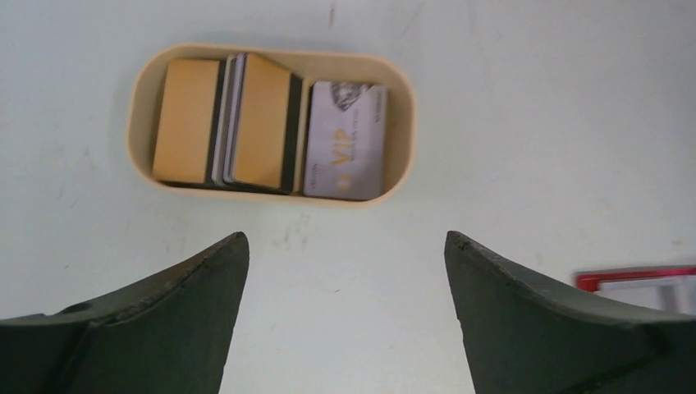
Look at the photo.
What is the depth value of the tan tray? 0.236 m.
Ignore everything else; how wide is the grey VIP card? 0.055 m.
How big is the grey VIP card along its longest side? 0.087 m.
